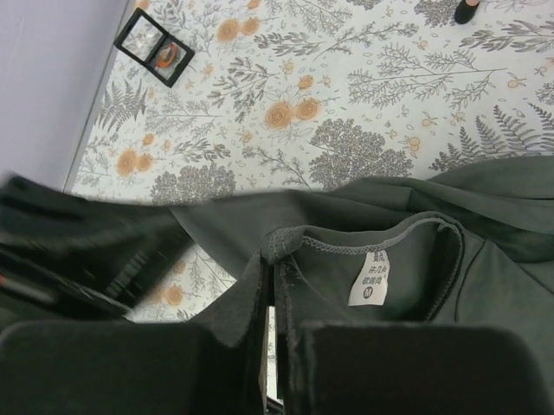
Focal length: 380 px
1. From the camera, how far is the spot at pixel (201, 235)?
~22.5 cm
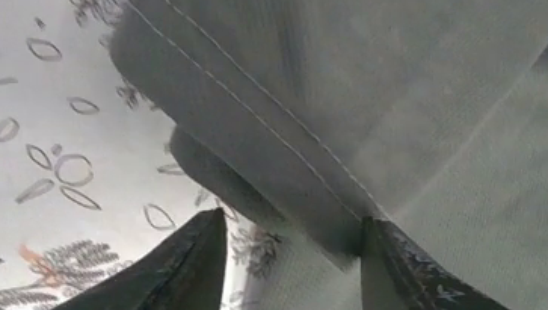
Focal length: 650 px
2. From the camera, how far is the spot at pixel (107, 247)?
~16.5 cm
